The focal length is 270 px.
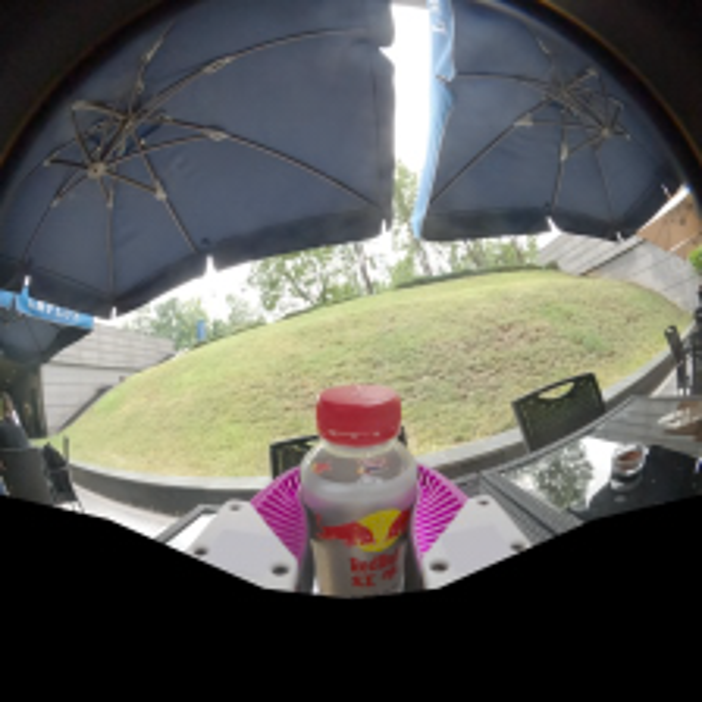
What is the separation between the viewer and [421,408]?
2.761m

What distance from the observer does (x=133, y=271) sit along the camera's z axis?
1.605 metres

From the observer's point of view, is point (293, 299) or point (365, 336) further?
point (293, 299)

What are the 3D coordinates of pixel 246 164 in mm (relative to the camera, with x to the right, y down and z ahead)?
(-582, -1024, 1167)

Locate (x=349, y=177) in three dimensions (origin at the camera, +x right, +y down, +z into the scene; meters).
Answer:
(-0.012, -0.981, 1.331)

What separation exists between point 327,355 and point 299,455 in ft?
10.601

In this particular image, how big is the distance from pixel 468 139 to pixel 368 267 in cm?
393.2

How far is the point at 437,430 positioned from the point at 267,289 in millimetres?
4110

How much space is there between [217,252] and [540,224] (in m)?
2.430

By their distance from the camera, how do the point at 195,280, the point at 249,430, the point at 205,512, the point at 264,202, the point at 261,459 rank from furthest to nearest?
the point at 249,430 > the point at 261,459 > the point at 195,280 > the point at 264,202 > the point at 205,512

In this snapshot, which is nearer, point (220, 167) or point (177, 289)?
point (220, 167)

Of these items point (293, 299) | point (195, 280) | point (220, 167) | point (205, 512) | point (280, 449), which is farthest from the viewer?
point (293, 299)

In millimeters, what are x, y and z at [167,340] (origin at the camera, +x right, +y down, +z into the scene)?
(-4206, -238, 5248)

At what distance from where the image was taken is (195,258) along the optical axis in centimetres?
167.9

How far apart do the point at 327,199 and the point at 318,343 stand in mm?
3119

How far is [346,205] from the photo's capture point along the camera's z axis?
1.552 meters

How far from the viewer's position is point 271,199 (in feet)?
4.671

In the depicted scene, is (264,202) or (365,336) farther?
(365,336)

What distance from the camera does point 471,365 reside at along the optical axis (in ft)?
10.425

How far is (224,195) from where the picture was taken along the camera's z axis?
1.324 m

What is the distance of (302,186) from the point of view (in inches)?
54.25

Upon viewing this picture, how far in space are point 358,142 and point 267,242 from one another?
2.831 ft

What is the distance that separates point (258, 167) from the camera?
1.206 m
